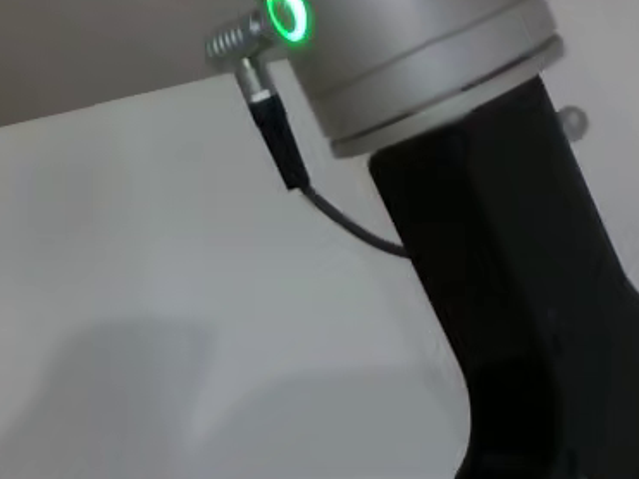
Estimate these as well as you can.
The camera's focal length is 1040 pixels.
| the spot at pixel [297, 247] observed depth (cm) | 52.0 |
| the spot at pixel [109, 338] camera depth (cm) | 48.8 |
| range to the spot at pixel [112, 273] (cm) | 52.7 |
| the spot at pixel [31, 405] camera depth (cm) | 46.1 |
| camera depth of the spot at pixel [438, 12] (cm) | 23.0 |
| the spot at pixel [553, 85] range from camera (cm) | 60.6 |
